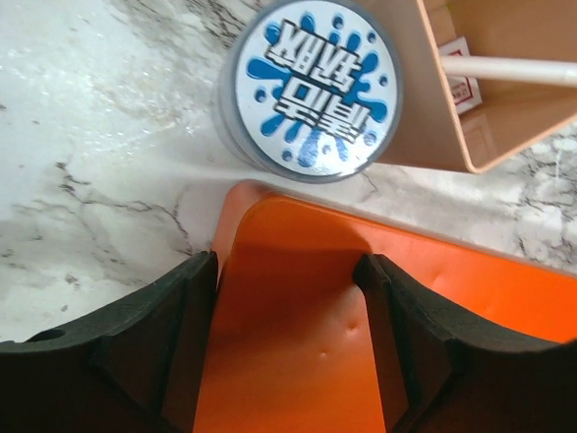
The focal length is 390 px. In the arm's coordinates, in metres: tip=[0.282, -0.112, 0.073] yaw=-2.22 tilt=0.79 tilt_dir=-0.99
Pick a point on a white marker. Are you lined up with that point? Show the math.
White marker: at (548, 72)
Where the gripper would land if lowered vertically: (291, 263)
Offset right in the picture: about 0.110 m
Offset up in the picture: about 0.077 m
Picture right, in the arm's axes = (cos(yaw), sin(yaw)) = (cos(-2.22), sin(-2.22)) = (-0.605, -0.797)
Picture up, in the arm's axes = (-sin(yaw), cos(yaw)) = (0.797, -0.605)
Move = offset right * picture right + offset up * picture up = 0.110 * (-0.605, -0.797) + 0.077 * (0.797, -0.605) = (-0.005, -0.134) m
Target = tip + move = (0.282, -0.112) + (-0.005, -0.134) = (0.277, -0.246) m
Length of the move = sqrt((-0.005)^2 + (-0.134)^2) = 0.134 m
Lined up (within 0.02 m)? 0.134 >= 0.02, so no
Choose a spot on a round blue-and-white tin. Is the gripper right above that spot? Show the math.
Round blue-and-white tin: at (309, 96)
Where the gripper would land if lowered vertically: (291, 263)
Offset right in the picture: about 0.004 m
Offset up in the picture: about 0.061 m
Picture right, in the arm's axes = (cos(yaw), sin(yaw)) = (cos(-2.22), sin(-2.22)) = (-0.605, -0.797)
Picture up, in the arm's axes = (-sin(yaw), cos(yaw)) = (0.797, -0.605)
Move = offset right * picture right + offset up * picture up = 0.004 * (-0.605, -0.797) + 0.061 * (0.797, -0.605) = (0.046, -0.040) m
Target = tip + move = (0.282, -0.112) + (0.046, -0.040) = (0.328, -0.152) m
Length of the move = sqrt(0.046^2 + (-0.040)^2) = 0.061 m
Lined up (within 0.02 m)? 0.061 >= 0.02, so no
